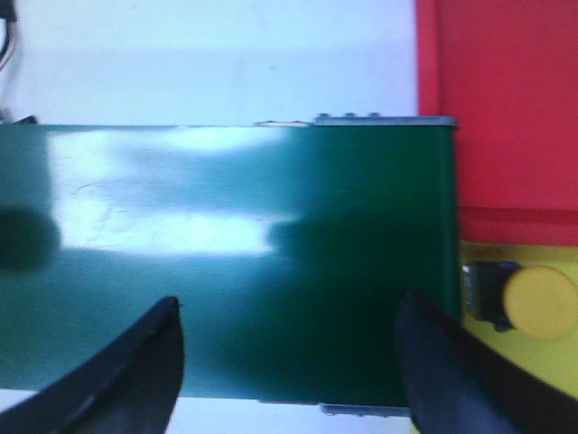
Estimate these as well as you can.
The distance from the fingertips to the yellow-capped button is 17.3 centimetres.
